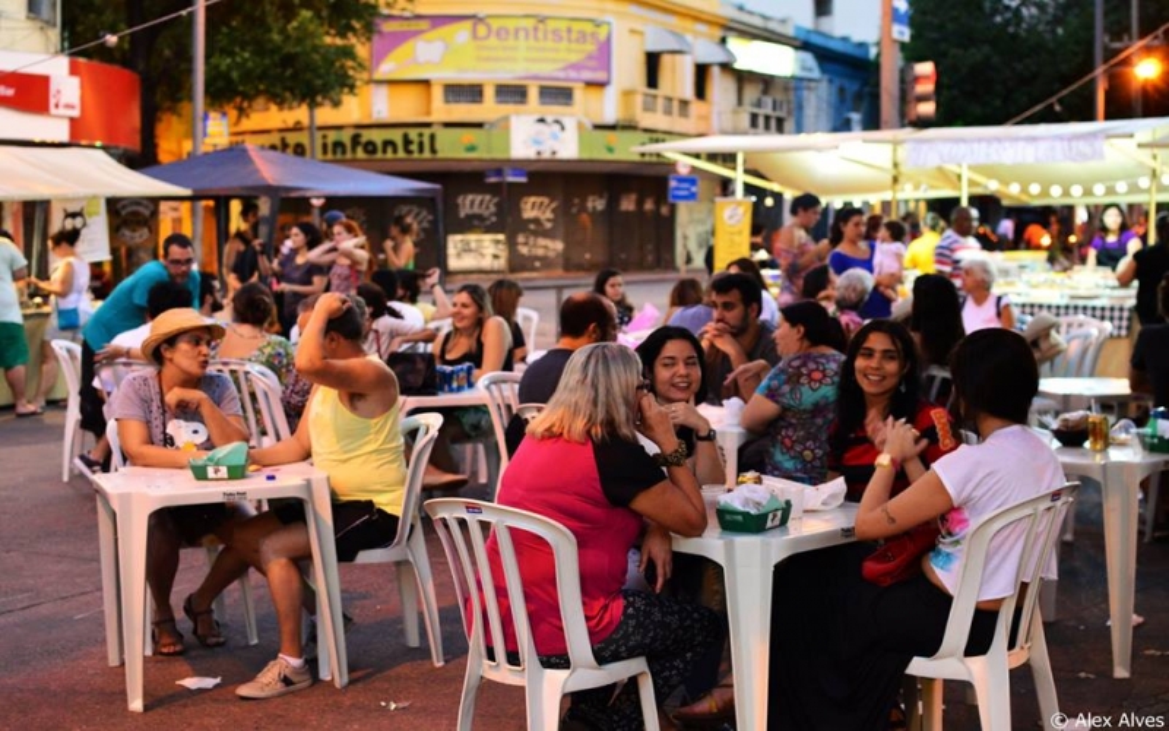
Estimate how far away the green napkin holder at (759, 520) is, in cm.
512.5
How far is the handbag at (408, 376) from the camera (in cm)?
908.6
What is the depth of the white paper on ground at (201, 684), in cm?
630.7
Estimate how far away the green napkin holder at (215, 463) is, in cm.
613.3
